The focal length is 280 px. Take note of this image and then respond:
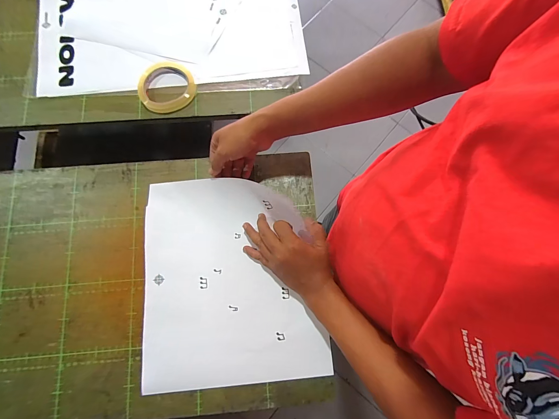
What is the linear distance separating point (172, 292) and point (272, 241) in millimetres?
182

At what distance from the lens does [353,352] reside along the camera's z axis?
353 millimetres

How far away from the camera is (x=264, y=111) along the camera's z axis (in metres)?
0.385

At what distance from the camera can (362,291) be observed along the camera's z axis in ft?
1.144

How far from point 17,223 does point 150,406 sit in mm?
358

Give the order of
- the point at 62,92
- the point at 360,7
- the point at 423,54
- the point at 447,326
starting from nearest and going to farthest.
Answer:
the point at 447,326, the point at 423,54, the point at 62,92, the point at 360,7

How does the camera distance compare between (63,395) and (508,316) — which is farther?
(63,395)

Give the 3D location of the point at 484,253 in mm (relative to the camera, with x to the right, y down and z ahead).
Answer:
(136, 29, 181)

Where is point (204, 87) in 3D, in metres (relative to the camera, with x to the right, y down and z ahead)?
(-0.139, -0.228, 0.522)

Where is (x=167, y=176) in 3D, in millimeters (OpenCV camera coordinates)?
(-193, -58, 485)

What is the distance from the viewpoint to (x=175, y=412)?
403mm

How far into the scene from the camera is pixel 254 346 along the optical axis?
16.63 inches

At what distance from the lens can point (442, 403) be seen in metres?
0.285

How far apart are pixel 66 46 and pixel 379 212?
0.643 metres

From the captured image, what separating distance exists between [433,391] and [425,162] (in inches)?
9.64

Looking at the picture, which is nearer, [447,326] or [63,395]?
[447,326]

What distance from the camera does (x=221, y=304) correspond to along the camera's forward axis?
0.439 metres

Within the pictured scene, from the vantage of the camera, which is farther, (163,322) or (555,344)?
(163,322)

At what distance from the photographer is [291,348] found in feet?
1.385

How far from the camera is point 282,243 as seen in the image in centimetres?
40.0

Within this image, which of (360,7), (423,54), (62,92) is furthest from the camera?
(360,7)

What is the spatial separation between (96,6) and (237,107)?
351 mm

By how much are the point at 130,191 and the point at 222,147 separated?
19.0 cm
